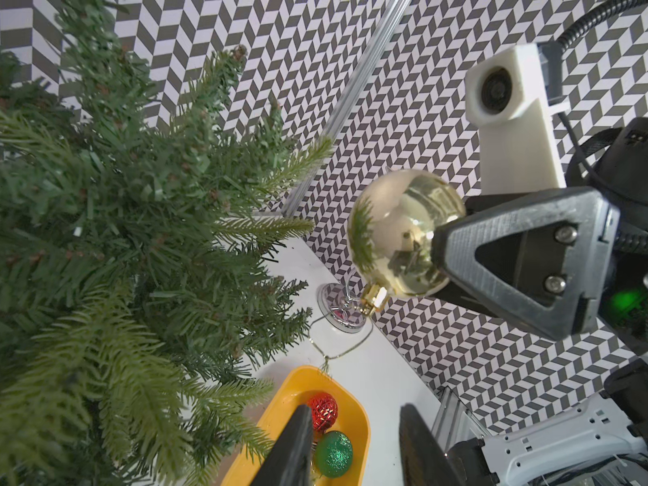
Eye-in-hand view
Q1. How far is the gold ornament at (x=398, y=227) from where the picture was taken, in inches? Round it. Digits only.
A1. 5

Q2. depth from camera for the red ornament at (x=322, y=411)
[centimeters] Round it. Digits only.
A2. 44

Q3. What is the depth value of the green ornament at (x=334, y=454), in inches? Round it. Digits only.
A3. 16

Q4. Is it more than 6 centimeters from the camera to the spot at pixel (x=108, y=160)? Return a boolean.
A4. True

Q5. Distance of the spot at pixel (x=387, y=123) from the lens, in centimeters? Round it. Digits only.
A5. 72

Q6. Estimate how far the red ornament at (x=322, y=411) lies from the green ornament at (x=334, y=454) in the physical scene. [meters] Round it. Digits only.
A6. 0.06

